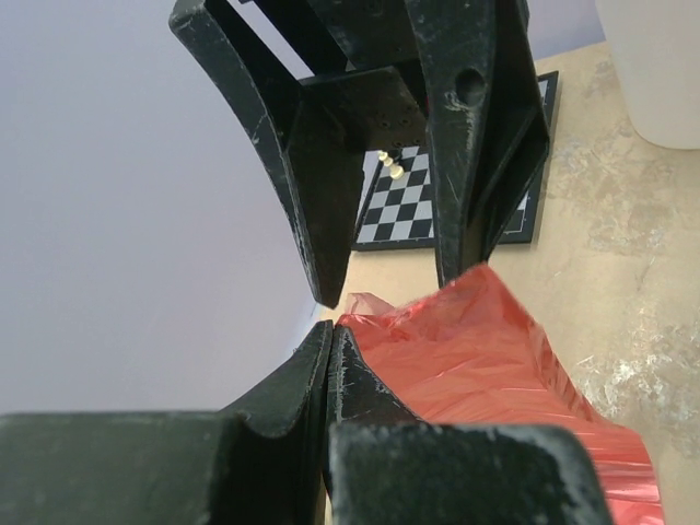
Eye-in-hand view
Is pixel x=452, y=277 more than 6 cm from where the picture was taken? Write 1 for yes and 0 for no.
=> 1
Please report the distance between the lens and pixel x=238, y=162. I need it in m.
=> Approximately 0.667 m
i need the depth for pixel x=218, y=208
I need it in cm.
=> Approximately 64.4 cm
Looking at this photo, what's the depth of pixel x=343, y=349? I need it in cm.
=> Approximately 12.0 cm
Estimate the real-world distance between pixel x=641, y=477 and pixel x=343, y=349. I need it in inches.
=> Approximately 15.8 in
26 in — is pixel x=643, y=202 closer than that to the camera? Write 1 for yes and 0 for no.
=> 1
